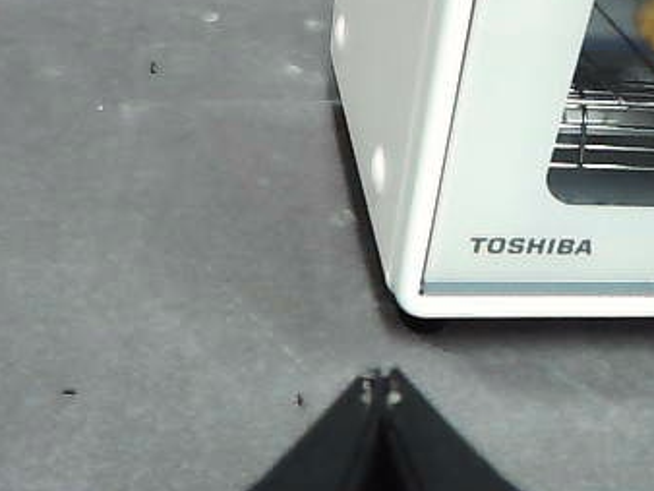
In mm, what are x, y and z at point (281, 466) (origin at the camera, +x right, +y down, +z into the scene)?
(-5, 25, 99)

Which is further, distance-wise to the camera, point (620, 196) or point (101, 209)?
point (101, 209)

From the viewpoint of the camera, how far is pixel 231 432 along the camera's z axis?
27.5cm

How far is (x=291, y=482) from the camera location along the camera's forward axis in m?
0.095

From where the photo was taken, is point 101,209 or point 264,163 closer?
point 101,209

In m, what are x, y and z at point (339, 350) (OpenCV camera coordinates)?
(0.004, 0.037, 0.308)

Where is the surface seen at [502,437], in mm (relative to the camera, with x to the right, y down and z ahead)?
(56, 62, 280)

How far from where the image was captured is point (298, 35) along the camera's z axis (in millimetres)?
530

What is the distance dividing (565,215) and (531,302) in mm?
35

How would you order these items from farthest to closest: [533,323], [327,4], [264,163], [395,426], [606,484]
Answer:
[327,4], [264,163], [533,323], [606,484], [395,426]

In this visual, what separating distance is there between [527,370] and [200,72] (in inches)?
10.23

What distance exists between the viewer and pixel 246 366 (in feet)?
0.978

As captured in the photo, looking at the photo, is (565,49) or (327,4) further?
(327,4)

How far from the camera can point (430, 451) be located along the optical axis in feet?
0.331

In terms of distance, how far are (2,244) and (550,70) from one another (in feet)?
0.706

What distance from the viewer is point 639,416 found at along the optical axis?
11.52 inches

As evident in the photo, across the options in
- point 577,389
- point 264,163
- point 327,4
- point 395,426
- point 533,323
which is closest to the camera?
point 395,426

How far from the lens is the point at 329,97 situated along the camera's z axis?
0.467 meters

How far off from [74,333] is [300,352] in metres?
0.077

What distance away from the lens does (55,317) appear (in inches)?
12.23

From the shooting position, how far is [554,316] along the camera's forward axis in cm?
29.8

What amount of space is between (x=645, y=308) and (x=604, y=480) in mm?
62

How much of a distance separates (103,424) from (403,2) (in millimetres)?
159
